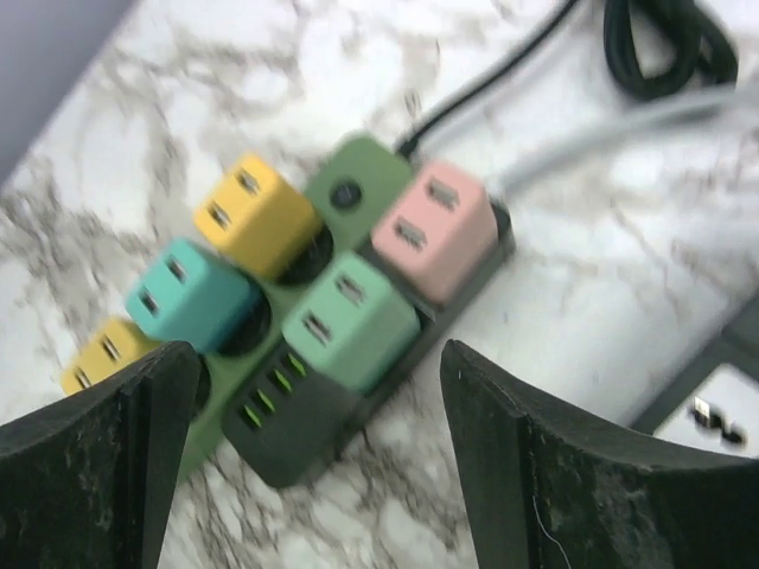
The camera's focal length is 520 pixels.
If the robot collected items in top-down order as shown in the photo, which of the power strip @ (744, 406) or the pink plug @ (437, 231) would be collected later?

the power strip

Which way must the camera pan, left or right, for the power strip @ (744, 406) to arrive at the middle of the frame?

right

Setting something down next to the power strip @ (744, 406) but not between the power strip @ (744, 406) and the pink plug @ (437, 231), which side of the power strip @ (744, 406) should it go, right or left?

right

